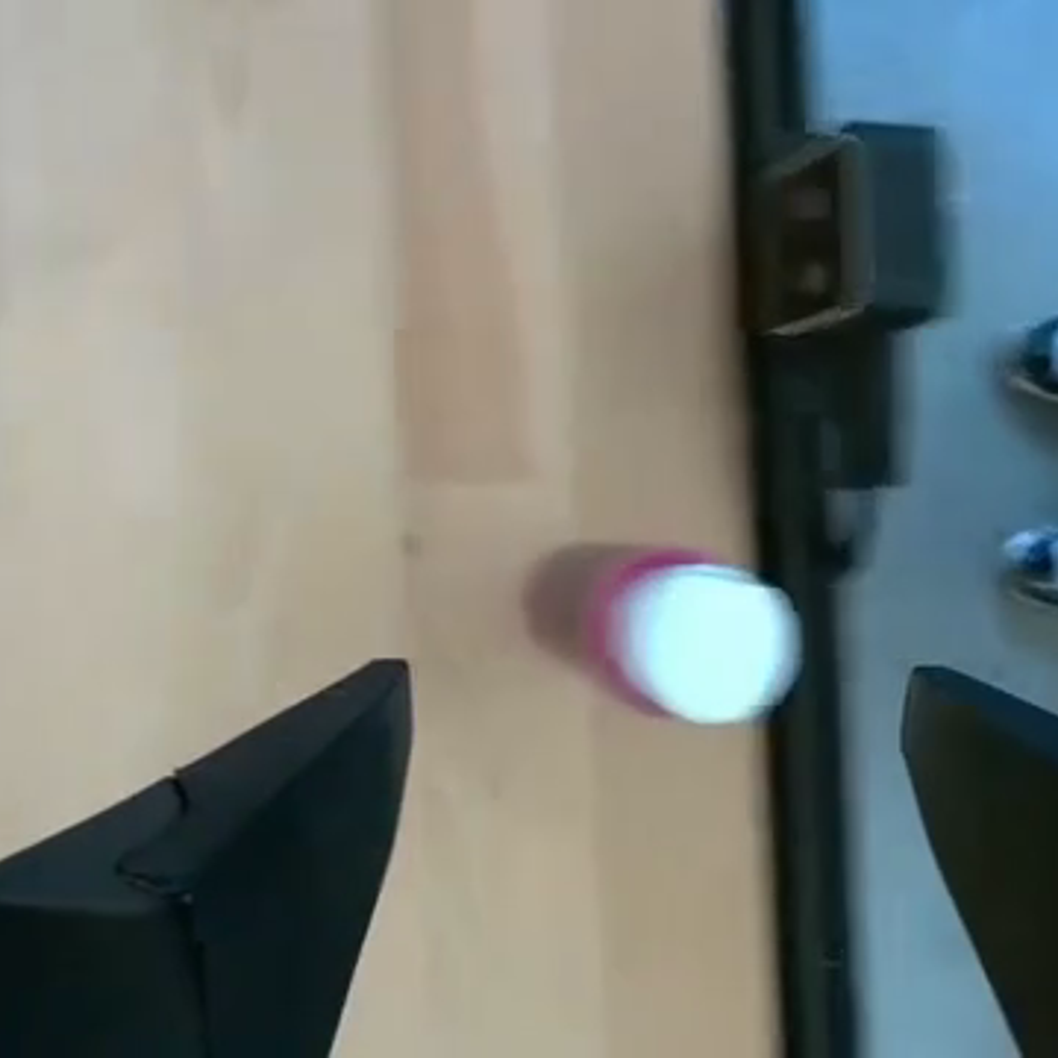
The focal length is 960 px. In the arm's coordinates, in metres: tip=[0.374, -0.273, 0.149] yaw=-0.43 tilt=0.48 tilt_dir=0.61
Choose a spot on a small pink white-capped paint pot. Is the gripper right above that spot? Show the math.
Small pink white-capped paint pot: pixel (653, 615)
Going straight down, the gripper lands at: (465, 644)
Offset right in the image ≈ 0.018 m
Offset up in the image ≈ 0.009 m
Image right, in the arm's axes = (cos(yaw), sin(yaw)) = (cos(-0.43), sin(-0.43)) = (0.909, -0.417)
Image up, in the arm's axes = (-sin(yaw), cos(yaw)) = (0.417, 0.909)
Move = offset right * image right + offset up * image up = 0.018 * (0.909, -0.417) + 0.009 * (0.417, 0.909) = (0.020, 0.001) m
Target = tip + move = (0.374, -0.273) + (0.020, 0.001) = (0.394, -0.272) m
Length of the move = sqrt(0.020^2 + 0.001^2) = 0.02002 m
Lined up (within 0.02 m)? 0.02002 >= 0.02, so no
